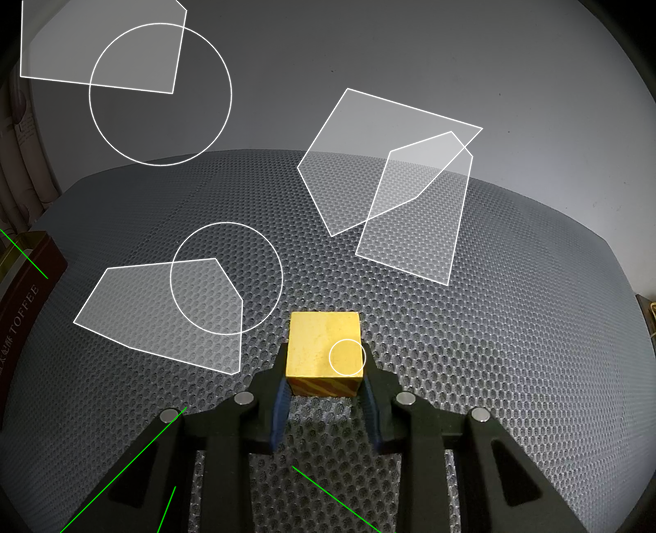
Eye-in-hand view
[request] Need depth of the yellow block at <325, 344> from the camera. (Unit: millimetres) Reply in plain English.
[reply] It's about 103 millimeters away.
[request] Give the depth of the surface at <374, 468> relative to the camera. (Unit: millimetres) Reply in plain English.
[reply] It's 104 millimeters away.
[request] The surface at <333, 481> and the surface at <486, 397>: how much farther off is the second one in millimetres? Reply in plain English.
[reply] Estimated 26 millimeters.
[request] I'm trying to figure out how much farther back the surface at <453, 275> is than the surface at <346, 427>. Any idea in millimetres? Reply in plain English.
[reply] Approximately 67 millimeters.
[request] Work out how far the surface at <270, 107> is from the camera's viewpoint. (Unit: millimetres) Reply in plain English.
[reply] Looks like 290 millimeters.
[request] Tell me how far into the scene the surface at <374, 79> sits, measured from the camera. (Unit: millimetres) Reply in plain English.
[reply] Approximately 240 millimeters.
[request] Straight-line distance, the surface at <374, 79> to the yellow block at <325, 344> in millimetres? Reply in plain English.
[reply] ~320 millimeters
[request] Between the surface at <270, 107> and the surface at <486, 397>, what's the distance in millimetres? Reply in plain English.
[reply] Close to 402 millimeters.
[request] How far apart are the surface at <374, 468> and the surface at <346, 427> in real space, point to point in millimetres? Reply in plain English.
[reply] Somewhere around 29 millimeters.
